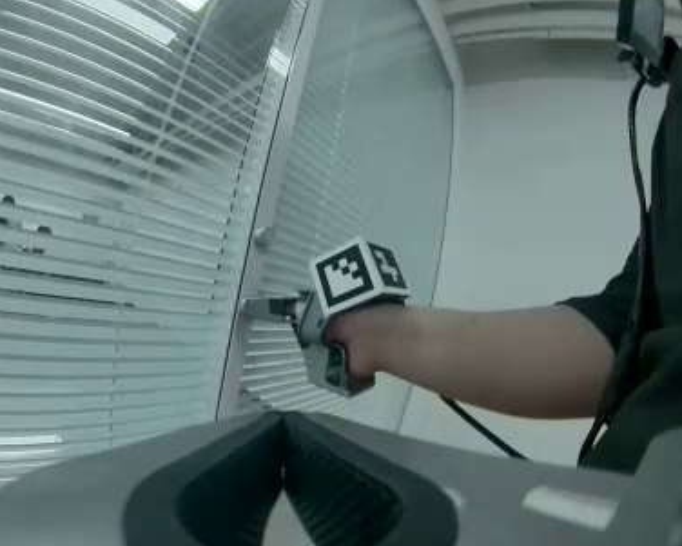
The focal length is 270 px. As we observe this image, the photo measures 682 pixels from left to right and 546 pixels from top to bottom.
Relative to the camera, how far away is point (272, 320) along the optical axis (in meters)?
0.341

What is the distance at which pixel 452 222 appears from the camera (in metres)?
1.142

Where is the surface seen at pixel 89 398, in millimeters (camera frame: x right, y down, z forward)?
(-293, 152, 223)

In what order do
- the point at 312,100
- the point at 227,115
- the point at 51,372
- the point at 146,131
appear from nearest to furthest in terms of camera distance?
the point at 51,372, the point at 146,131, the point at 227,115, the point at 312,100

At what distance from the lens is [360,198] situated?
0.608 metres

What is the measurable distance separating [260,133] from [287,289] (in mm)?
260

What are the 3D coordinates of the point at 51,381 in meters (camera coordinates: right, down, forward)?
(-0.314, 0.122, 0.187)

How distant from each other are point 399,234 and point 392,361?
0.564 metres

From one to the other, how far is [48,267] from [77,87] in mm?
196

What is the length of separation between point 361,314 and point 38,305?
1.118 ft

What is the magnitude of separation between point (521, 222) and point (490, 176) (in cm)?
24.0

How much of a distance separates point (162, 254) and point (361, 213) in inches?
17.19

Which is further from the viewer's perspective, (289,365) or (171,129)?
(289,365)

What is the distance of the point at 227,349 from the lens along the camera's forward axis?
369mm

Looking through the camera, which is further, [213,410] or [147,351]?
[213,410]

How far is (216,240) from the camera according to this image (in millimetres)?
357

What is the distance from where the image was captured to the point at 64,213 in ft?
0.631

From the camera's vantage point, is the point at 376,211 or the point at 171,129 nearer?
the point at 171,129

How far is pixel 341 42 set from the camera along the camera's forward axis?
50.5 cm

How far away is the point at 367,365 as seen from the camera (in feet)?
0.888

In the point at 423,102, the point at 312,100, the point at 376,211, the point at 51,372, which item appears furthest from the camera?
the point at 423,102

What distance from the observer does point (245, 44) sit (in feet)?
1.097

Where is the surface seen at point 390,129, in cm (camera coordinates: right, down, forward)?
(14.3, -38.3, 70.2)
